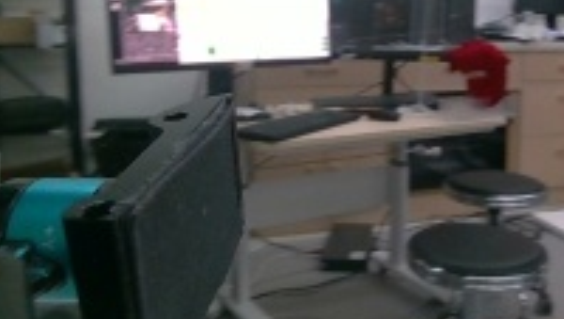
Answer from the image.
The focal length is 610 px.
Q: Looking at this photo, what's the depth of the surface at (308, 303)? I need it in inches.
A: around 83.7in
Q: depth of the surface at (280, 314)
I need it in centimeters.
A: around 204.9cm
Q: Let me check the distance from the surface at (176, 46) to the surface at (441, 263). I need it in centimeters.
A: around 91.5cm
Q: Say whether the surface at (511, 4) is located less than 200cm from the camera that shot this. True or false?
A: false
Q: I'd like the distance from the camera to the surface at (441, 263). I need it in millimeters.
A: around 1271mm
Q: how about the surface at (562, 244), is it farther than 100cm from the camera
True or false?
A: true
